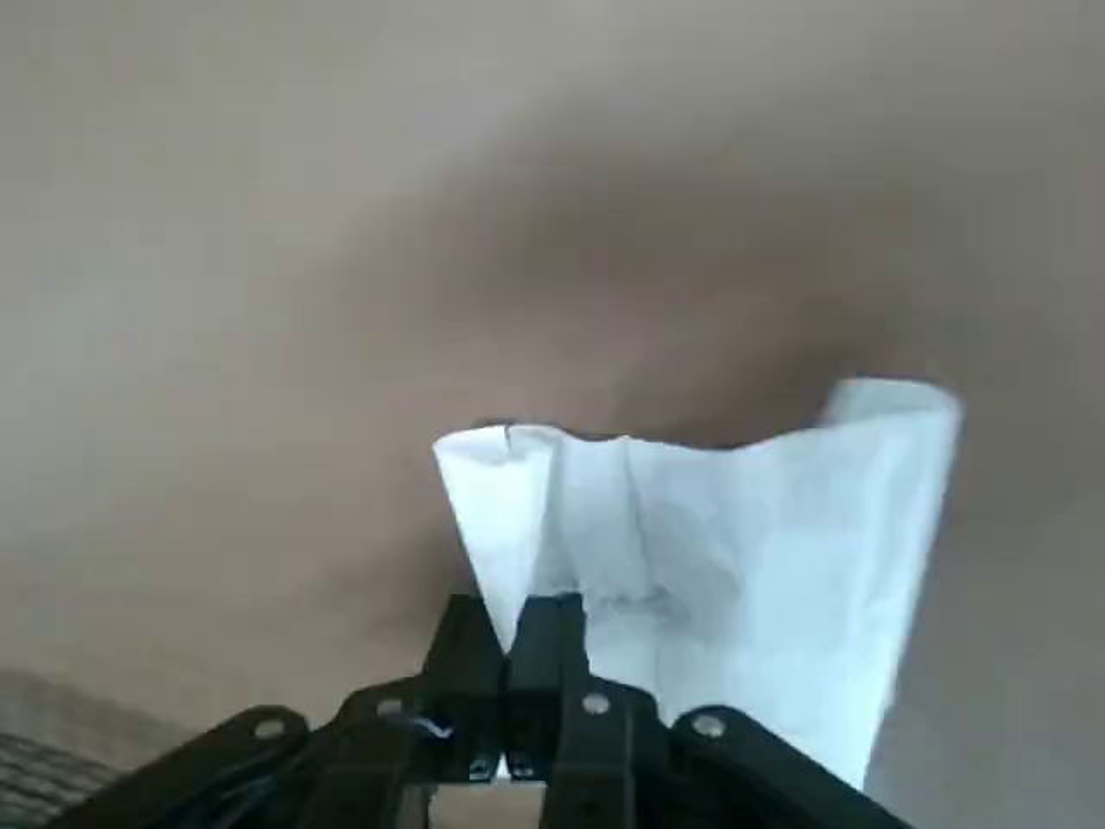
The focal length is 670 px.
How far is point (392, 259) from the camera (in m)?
0.142
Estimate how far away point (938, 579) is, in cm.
15.3
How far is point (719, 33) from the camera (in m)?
0.116
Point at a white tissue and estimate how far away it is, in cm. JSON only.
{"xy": [746, 577], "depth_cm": 14.7}
